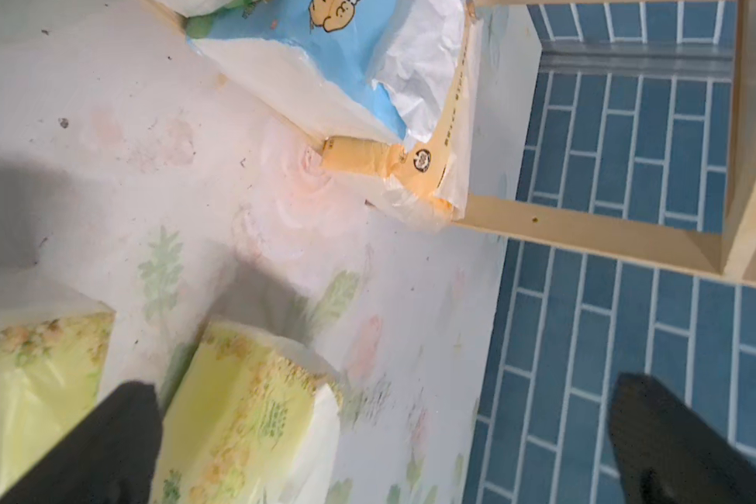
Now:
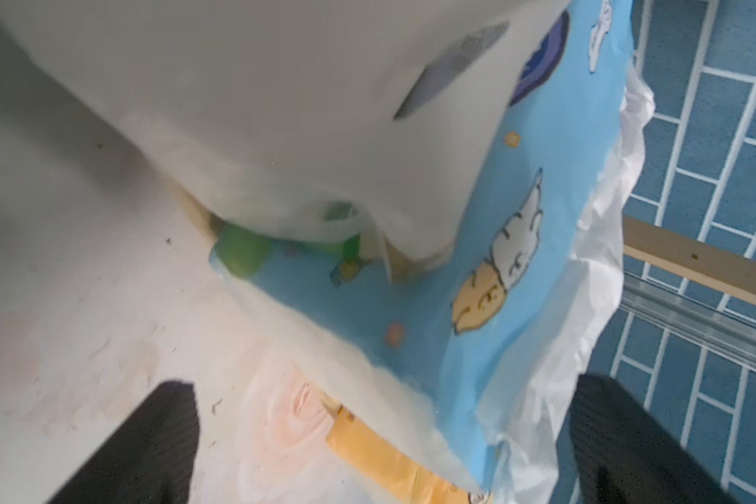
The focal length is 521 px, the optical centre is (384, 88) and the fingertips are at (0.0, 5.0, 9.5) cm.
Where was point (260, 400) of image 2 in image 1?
[275, 160]
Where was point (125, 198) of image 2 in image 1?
[133, 34]
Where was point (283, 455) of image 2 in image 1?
[308, 199]
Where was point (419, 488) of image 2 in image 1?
[377, 164]
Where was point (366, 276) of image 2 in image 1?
[258, 8]
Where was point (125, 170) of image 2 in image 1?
[127, 17]
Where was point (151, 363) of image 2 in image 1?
[188, 133]
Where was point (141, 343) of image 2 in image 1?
[177, 121]
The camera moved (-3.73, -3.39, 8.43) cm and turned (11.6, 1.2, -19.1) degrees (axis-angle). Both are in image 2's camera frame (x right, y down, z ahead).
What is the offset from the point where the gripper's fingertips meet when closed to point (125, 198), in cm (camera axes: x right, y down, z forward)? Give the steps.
In image 1: (133, 34)
Lens distortion: small, but non-square pixels can throw off triangulation
Depth by eye: about 11.7 cm
Right of the camera: about -5.8 cm
Down from the camera: about 2.3 cm
Offset = (right, down, depth) - fingertips = (-5.8, 2.3, 11.7) - (0.0, 5.0, 9.5) = (-5.8, -2.7, 2.2) cm
Between the fingers? no
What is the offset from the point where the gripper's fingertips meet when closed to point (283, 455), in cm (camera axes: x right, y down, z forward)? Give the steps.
In image 1: (308, 199)
Lens distortion: small
Without the rotation = (308, 199) rotated by (-11.6, -1.2, 19.1) degrees = (239, 279)
Shift in y = 279 - 455 = -176 px
Pixels from centre = 279 - 88 = 191 px
Depth = (focal length * move down - pixels from centre * move ahead) / shift = (521 * (-3.39) - 191 * 8.43) / (-176) = (-1766.19 - 1610.13) / (-176) = -3376.32 / (-176) = 19.2 cm
Right of the camera: about -3.7 cm
Down from the camera: about 12.6 cm
Offset = (right, down, depth) - fingertips = (-3.7, 12.6, 19.2) - (0.0, 5.0, 9.5) = (-3.7, 7.6, 9.7) cm
Between the fingers? no
